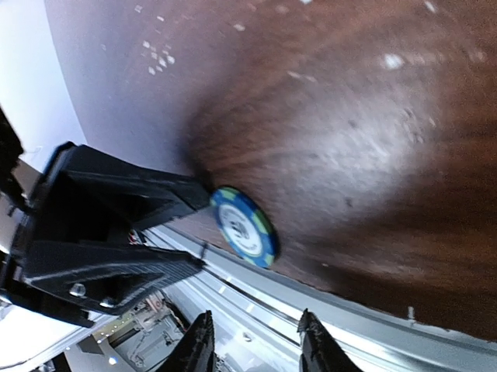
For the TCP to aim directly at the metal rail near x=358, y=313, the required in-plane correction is 3.7 centimeters right and 1.1 centimeters up.
